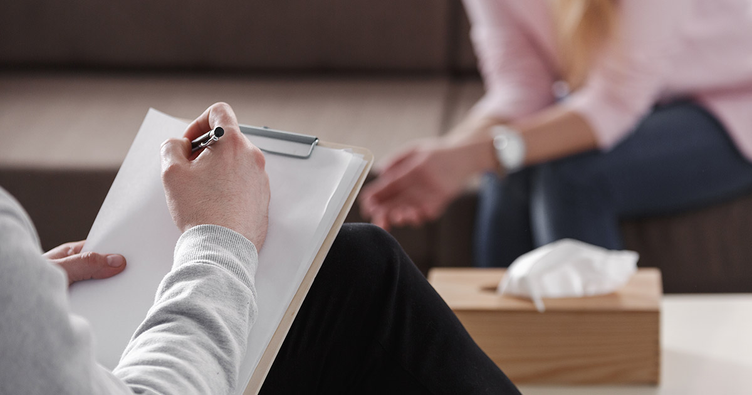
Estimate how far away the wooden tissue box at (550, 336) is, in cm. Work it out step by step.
Opposite edges: (428, 279), (662, 279)
True span ~ 21.1 cm
Span in pixels = 662 - 428 = 234 px
Focal length ~ 2070 px
Depth = focal length * true span / span in pixels = 2070 * 21.1 / 234 = 186.7 cm
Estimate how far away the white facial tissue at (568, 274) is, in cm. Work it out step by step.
Opposite edges: (497, 291), (638, 254)
True span ~ 13.3 cm
Span in pixels = sqrt((638 - 497)**2 + (291 - 254)**2) = 146 px
Depth = focal length * true span / span in pixels = 2070 * 13.3 / 146 = 188.6 cm
